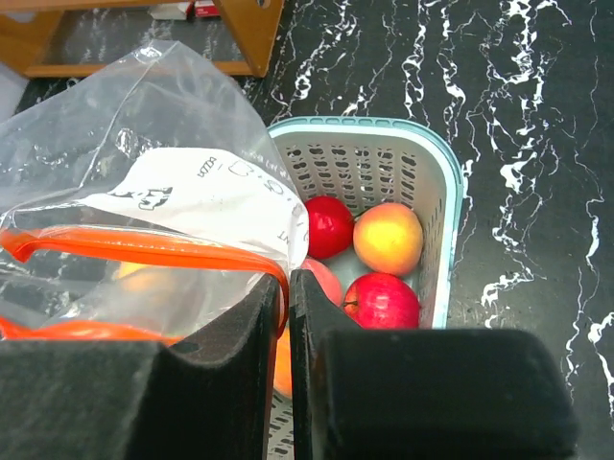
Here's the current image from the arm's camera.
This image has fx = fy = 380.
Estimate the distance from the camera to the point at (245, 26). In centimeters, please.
Somewhere near 51.2 cm.
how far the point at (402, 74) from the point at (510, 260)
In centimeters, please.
My estimate is 29.3 cm.
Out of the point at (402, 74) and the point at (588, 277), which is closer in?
The point at (588, 277) is nearer the lens.
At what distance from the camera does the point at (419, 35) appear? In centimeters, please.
Maybe 54.3 cm.
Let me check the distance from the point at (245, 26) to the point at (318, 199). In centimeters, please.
Best guess: 27.4 cm.
